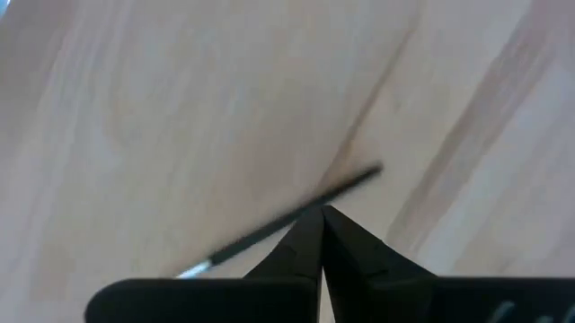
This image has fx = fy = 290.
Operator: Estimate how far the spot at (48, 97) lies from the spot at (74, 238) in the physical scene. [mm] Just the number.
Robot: 72
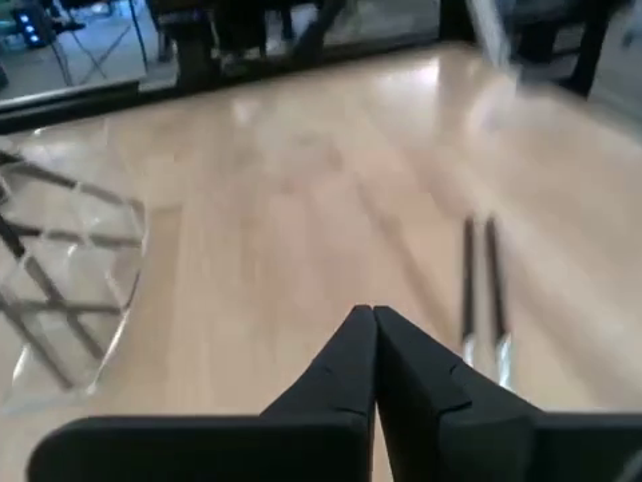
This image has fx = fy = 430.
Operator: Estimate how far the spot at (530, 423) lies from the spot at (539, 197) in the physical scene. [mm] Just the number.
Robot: 299
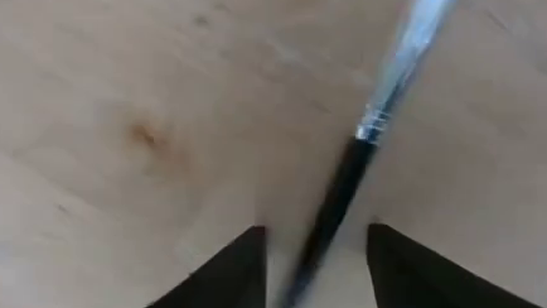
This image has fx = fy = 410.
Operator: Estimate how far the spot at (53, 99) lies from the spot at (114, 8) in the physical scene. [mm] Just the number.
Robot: 27
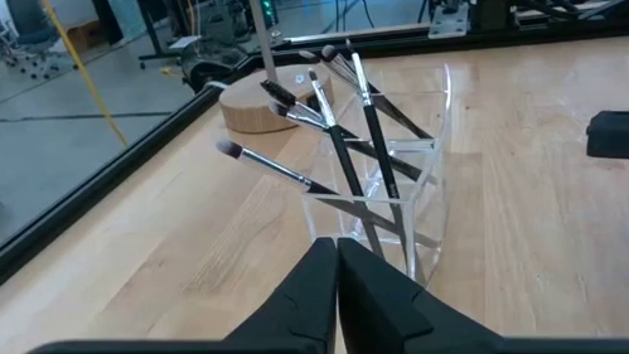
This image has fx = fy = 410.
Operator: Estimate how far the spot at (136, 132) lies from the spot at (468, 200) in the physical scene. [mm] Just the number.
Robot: 2919
